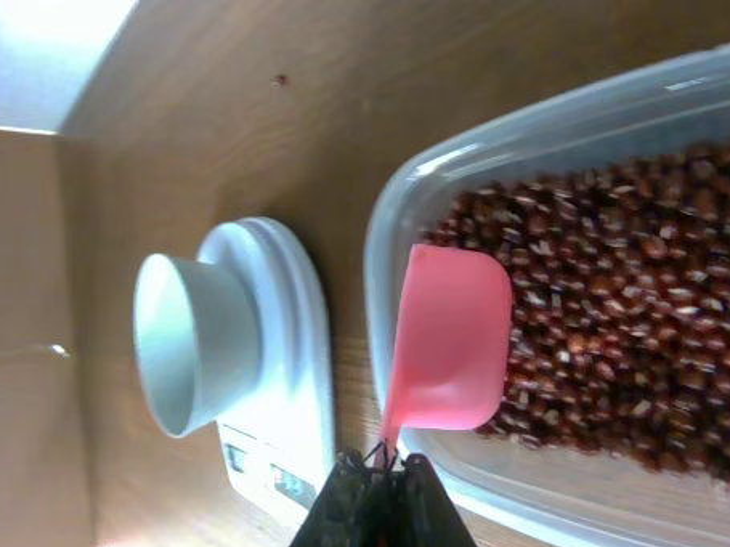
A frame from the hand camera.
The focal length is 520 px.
Determine the physical width of the pink scoop @ <456, 294>.
roughly 1.0 in
Could you tell me how far apart the pink scoop @ <456, 294> and the scale @ <275, 425> really are?
roughly 11.0 in
Which one's further back, the scale @ <275, 425> or the pink scoop @ <456, 294>?
the scale
The pink scoop @ <456, 294> — how long is it?
roughly 1.6 in
